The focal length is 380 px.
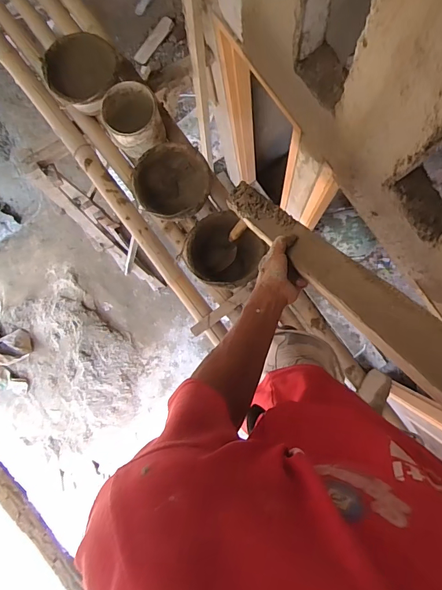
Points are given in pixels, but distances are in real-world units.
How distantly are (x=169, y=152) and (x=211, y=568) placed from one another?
4.157 ft

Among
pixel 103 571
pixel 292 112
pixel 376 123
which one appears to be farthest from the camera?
pixel 292 112

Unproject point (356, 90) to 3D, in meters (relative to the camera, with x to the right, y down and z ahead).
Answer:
(0.279, -0.423, 0.790)

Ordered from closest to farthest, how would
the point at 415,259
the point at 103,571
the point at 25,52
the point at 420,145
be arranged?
the point at 103,571 < the point at 420,145 < the point at 415,259 < the point at 25,52

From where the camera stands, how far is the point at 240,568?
163 mm

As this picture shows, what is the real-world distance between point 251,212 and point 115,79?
0.933m

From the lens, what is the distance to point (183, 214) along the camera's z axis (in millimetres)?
1262

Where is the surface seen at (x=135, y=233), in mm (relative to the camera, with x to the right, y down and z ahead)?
(-311, -225, 1392)

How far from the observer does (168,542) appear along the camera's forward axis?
0.166 meters

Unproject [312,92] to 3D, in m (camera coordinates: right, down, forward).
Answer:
(0.237, -0.522, 0.986)

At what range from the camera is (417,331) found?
40.0cm

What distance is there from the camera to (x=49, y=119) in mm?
1507

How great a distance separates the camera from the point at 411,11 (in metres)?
0.551

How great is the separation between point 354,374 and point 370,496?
1.189 meters

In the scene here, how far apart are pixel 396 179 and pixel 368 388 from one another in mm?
739

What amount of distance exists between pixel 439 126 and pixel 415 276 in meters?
0.551

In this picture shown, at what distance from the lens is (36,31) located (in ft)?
5.223

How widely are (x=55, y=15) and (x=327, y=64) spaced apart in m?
1.293

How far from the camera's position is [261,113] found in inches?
86.78

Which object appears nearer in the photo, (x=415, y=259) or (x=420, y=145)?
(x=420, y=145)

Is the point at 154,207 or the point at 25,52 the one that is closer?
the point at 154,207

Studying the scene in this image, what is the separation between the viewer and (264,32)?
3.322ft

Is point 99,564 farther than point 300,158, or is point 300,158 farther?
point 300,158
